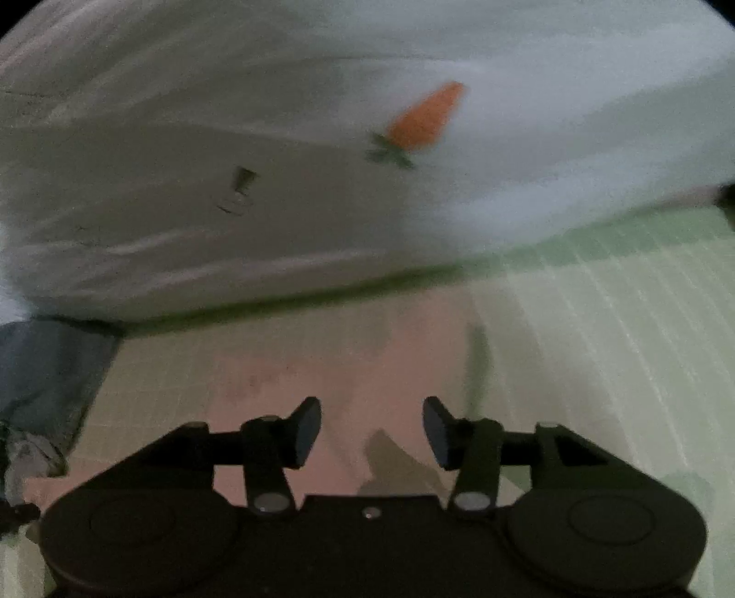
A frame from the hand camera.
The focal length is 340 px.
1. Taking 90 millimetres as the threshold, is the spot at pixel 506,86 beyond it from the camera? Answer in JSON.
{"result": true}
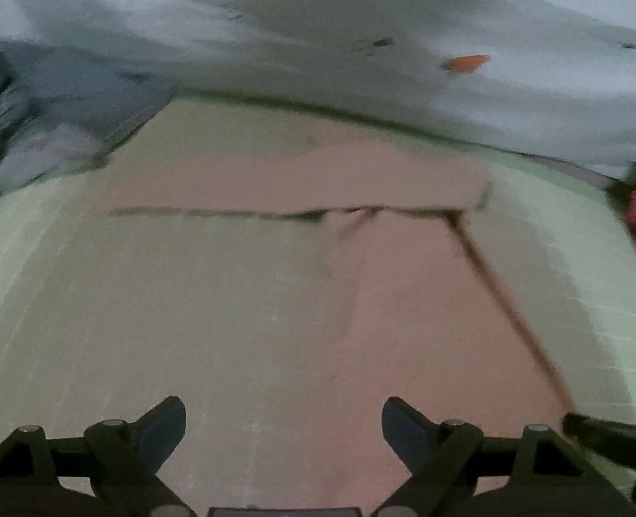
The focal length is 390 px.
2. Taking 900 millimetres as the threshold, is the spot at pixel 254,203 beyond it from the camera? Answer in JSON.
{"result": false}
